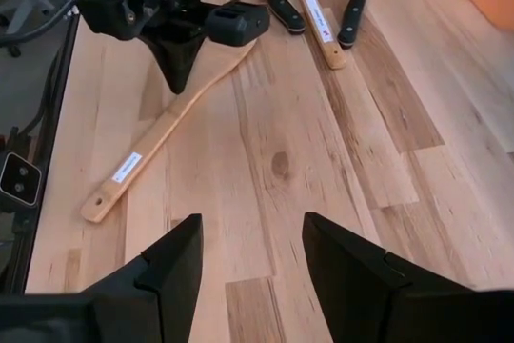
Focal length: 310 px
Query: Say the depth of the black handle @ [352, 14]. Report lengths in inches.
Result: 14.6
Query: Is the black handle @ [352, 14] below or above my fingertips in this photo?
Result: above
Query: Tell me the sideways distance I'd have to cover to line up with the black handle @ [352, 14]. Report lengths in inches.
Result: right 5.4
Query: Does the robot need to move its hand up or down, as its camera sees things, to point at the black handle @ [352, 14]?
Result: up
